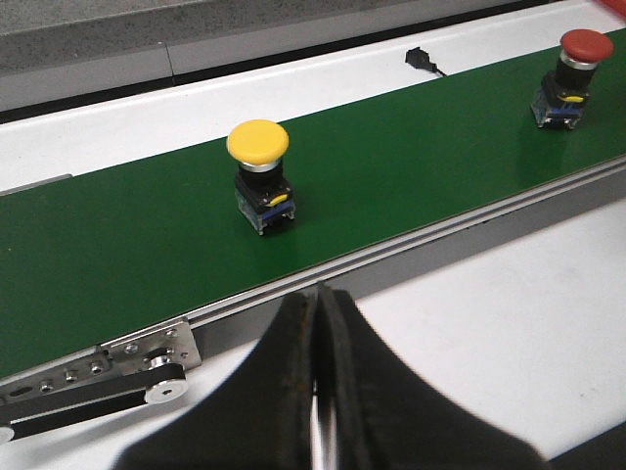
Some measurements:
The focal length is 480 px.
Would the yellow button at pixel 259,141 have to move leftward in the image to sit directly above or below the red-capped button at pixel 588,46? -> no
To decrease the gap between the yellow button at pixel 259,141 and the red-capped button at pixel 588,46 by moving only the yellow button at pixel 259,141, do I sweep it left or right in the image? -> right
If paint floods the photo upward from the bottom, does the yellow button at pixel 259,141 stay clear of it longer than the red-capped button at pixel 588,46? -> no
